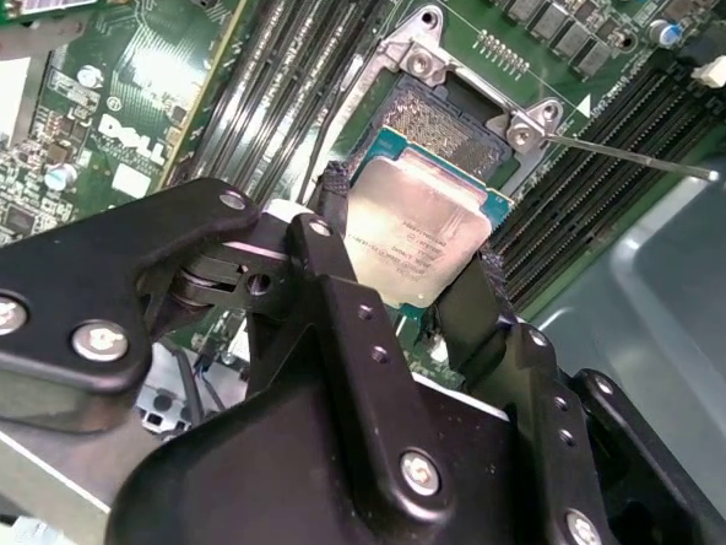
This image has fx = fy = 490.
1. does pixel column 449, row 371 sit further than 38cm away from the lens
no
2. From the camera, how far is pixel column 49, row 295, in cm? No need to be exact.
6
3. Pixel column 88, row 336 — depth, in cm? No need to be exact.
6
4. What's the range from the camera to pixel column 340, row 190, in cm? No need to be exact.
13
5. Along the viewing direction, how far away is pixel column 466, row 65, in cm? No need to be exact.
17
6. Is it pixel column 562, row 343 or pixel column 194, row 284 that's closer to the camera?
pixel column 194, row 284
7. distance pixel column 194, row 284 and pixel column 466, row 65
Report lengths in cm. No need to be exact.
13
